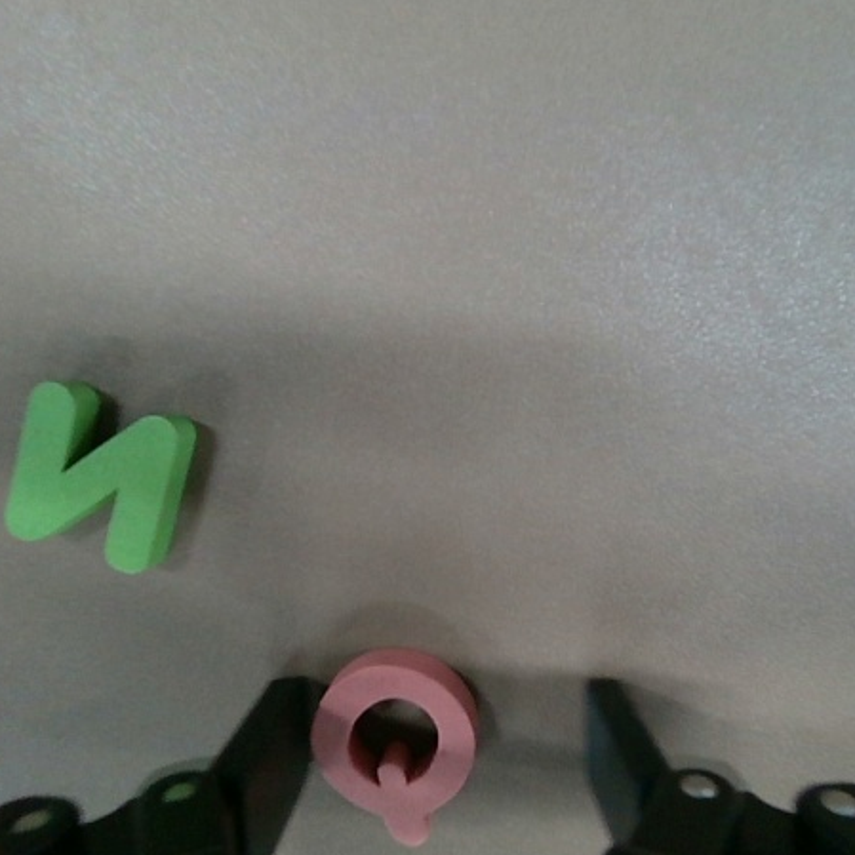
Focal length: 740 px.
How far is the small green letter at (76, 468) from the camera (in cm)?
13.7
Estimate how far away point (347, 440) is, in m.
0.144
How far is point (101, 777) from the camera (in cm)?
15.7
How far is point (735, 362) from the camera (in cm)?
14.0
